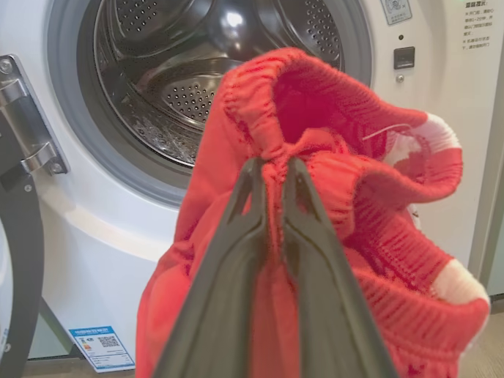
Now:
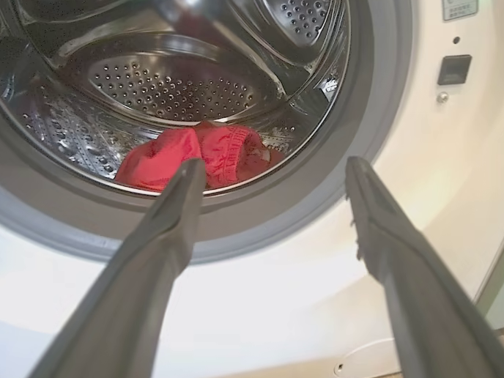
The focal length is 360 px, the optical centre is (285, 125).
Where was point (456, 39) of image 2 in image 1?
[400, 37]
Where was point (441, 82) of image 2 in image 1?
[396, 67]
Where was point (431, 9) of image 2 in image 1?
[377, 19]
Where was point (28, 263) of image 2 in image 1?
[129, 208]
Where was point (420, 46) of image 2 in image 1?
[375, 44]
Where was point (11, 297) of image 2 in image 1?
[117, 234]
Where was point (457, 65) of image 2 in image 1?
[405, 54]
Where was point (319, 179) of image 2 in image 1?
hidden
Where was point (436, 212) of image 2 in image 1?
hidden
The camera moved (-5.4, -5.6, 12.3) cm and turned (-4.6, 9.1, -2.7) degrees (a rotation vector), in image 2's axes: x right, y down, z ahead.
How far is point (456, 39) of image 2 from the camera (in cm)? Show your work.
Match in image 1: (400, 37)
Lens distortion: small
With the camera's turn undone = (400, 37) rotated by (4.6, -9.1, 2.7) degrees = (346, 14)
Disparity in x = 346 − 456 = -110 px
Pixels from centre = 346 − 285 = 61 px
Depth = (focal length × move right − pixels from centre × move ahead) ÷ disparity = (360 × (-5.4) − 61 × 12.3) ÷ (-110) = (-1944 − 750.3) ÷ (-110) = -2694.3 ÷ (-110) = 24.5 cm
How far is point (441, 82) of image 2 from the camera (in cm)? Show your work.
Match in image 1: (396, 67)
Lens distortion: small
With the camera's turn undone = (396, 67) rotated by (4.6, -9.1, 2.7) degrees = (340, 43)
Disparity in x = 340 − 441 = -101 px
Pixels from centre = 340 − 285 = 55 px
Depth = (focal length × move right − pixels from centre × move ahead) ÷ disparity = (360 × (-5.4) − 55 × 12.3) ÷ (-101) = (-1944 − 676.5) ÷ (-101) = -2620.5 ÷ (-101) = 25.9 cm
